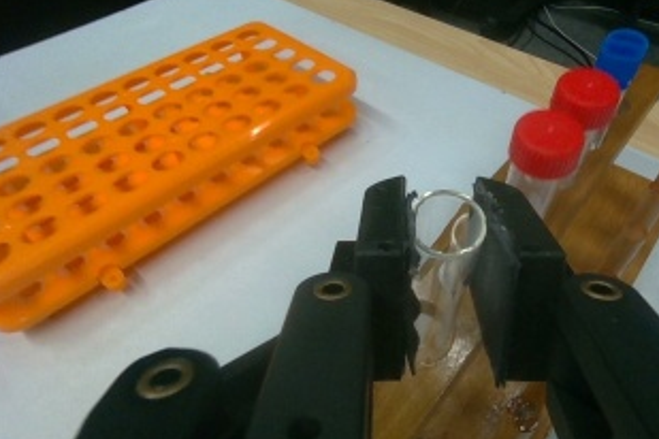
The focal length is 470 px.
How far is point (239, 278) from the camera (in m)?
0.26
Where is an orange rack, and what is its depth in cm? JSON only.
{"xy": [79, 186], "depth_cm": 25.3}
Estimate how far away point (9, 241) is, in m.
0.22
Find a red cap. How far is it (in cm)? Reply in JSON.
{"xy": [547, 139], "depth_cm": 13.4}
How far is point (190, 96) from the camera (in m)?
0.30
